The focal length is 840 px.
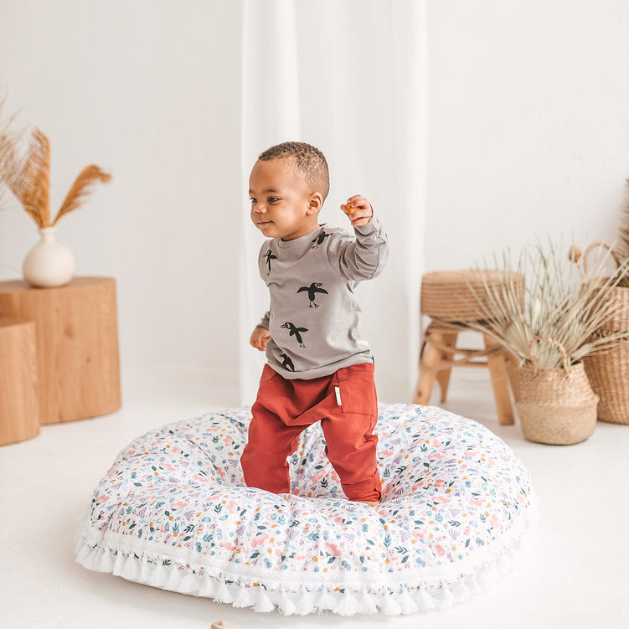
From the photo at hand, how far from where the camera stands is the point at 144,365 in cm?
364

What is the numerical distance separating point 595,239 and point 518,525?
157cm

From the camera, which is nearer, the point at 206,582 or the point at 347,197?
the point at 206,582

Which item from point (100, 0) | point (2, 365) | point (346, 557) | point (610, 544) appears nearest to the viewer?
point (346, 557)

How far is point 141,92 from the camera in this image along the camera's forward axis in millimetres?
3471

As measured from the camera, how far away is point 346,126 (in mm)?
2752

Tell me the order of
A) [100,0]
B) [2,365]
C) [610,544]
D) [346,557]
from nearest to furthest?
[346,557], [610,544], [2,365], [100,0]

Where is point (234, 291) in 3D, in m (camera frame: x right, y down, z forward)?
(-0.33, -0.10, 3.45)

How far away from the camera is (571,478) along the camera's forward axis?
2221 millimetres

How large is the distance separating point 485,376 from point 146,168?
163cm

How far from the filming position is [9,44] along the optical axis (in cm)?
364

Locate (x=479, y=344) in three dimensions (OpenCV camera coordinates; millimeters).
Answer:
(618, 113, 3135)

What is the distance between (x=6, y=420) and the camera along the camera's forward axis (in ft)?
8.75

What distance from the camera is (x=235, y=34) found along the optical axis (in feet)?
10.8

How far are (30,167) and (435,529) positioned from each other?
7.01 feet

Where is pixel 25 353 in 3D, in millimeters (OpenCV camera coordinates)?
(-931, 124, 2699)

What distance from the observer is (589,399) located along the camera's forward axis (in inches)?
99.2

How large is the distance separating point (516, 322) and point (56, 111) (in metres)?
2.21

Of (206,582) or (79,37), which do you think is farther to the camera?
(79,37)

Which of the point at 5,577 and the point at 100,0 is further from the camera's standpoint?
the point at 100,0

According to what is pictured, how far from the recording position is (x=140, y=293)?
3.61 metres

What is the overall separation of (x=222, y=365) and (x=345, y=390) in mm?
1777

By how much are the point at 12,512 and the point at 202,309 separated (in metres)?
1.54
